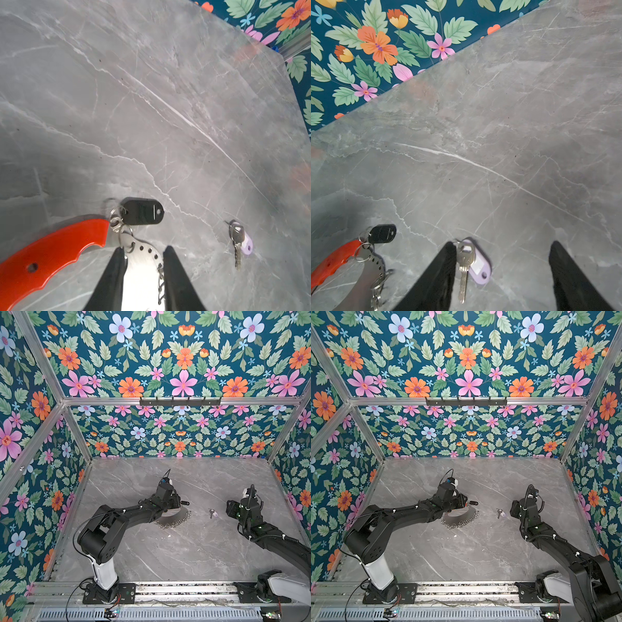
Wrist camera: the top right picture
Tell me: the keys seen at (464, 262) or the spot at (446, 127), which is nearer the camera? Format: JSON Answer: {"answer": "keys seen at (464, 262)"}
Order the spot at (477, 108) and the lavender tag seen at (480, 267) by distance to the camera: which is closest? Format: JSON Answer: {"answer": "lavender tag seen at (480, 267)"}
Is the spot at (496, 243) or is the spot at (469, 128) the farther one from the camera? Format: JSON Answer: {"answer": "spot at (469, 128)"}
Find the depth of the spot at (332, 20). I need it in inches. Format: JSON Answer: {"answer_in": 15.9}
